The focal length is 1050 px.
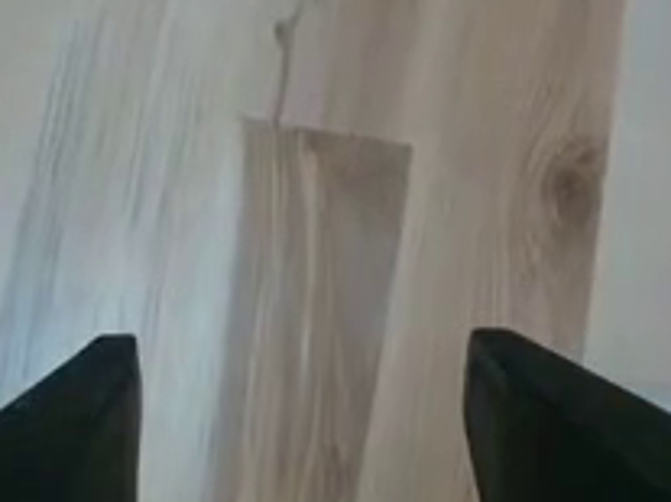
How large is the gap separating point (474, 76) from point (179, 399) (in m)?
0.103

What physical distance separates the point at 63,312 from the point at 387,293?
0.245ft

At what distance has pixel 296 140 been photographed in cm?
24.9

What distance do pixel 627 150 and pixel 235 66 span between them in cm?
9.4

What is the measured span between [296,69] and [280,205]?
0.111ft

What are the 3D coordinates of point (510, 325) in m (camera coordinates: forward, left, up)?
(0.243, -0.038, -0.016)

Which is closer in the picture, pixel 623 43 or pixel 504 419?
pixel 504 419

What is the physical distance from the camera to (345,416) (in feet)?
0.779

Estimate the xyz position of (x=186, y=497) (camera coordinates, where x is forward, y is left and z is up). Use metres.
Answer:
(0.233, 0.034, -0.054)

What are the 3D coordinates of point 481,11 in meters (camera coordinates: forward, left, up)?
(0.257, -0.034, 0.058)

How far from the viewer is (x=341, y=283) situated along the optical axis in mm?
243

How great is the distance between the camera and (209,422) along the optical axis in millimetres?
236

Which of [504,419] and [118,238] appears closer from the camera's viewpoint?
[504,419]

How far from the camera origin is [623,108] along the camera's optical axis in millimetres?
254

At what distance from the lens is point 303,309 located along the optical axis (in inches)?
9.51

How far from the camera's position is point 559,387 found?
93 mm

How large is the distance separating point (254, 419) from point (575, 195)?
89mm

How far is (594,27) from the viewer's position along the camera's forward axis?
257 mm

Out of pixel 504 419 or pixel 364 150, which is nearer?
pixel 504 419

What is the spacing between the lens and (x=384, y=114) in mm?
251

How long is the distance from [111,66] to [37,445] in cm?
18.7
